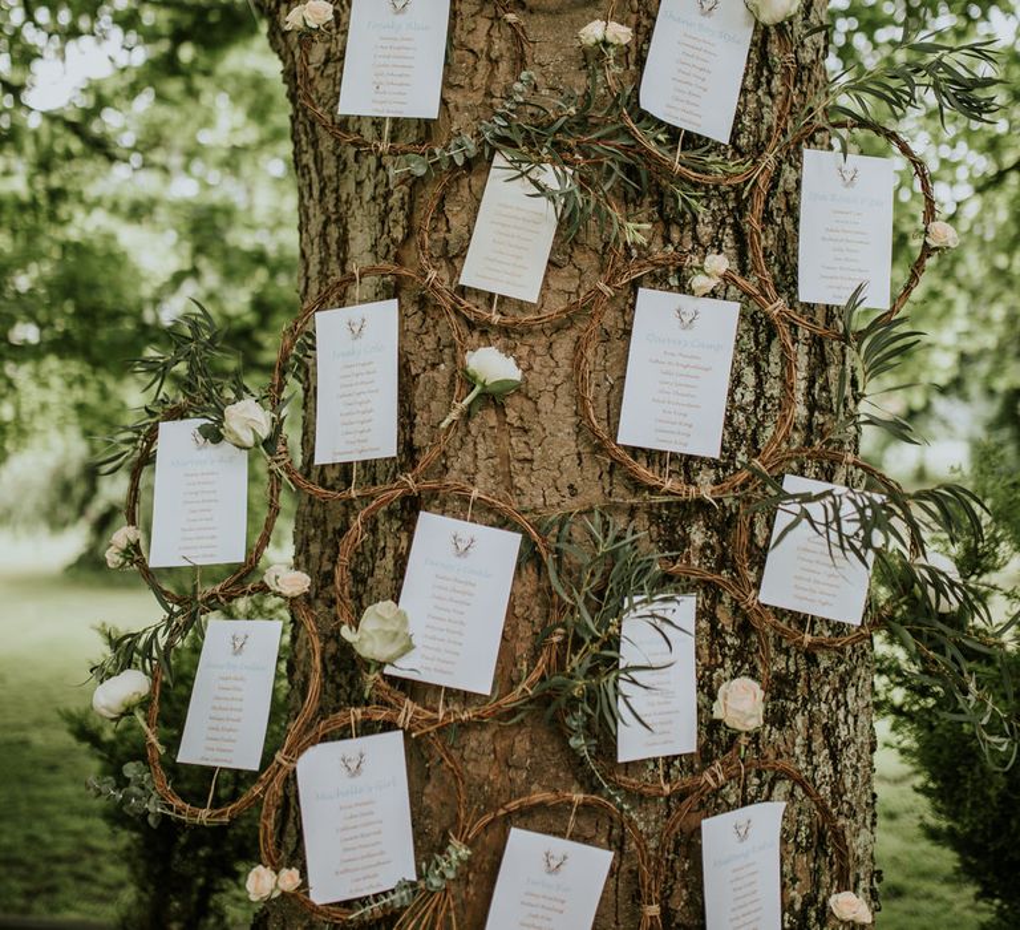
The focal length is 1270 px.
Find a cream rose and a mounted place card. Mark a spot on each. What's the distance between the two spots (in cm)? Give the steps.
Cream rose: pixel (381, 633), depth: about 109.1 cm
Mounted place card: pixel (456, 602), depth: about 116.4 cm
Gap across the image: about 6.3 cm
Depth gap = 116.4 - 109.1 = 7.3 cm
Straight-line distance = sqrt(gap across the image^2 + depth gap^2) = sqrt(6.3^2 + 7.3^2) = 9.6 cm
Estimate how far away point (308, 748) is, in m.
1.181
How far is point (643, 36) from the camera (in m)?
1.187
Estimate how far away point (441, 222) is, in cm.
119.4
